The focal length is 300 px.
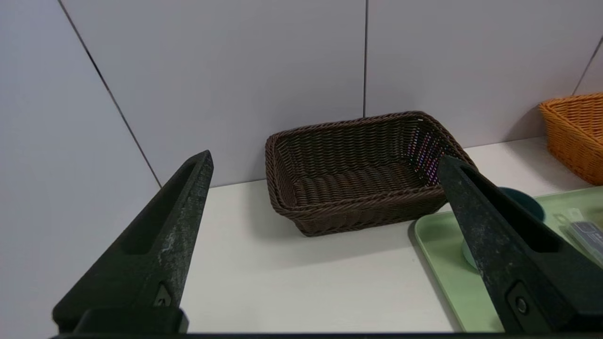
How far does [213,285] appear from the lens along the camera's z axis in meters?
0.440

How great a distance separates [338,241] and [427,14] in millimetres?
367

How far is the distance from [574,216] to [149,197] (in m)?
0.686

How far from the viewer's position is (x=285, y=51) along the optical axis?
1.512ft

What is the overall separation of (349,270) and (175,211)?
387mm

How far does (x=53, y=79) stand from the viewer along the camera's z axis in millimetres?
359

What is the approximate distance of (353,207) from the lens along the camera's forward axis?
389mm

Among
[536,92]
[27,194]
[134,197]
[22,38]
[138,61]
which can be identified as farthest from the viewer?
[536,92]

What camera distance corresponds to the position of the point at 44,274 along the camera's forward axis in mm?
299

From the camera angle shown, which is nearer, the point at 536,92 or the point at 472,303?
the point at 472,303

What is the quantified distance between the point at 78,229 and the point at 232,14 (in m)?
0.337

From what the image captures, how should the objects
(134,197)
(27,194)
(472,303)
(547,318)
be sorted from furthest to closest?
1. (134,197)
2. (472,303)
3. (27,194)
4. (547,318)

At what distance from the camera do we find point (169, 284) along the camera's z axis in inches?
3.06

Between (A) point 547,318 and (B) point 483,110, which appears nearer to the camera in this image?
(A) point 547,318

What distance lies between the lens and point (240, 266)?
45.8 centimetres

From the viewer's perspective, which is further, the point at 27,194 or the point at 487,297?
the point at 487,297

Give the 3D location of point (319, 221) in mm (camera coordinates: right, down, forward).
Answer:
(30, 77, 435)

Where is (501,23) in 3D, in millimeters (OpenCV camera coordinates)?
(316, -224, 470)

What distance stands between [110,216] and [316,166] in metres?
0.340

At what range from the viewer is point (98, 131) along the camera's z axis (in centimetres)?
42.9

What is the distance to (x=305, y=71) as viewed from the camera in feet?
1.590

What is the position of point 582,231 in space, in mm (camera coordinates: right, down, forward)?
(406, 91, 429)

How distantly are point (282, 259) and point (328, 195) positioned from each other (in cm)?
13.7
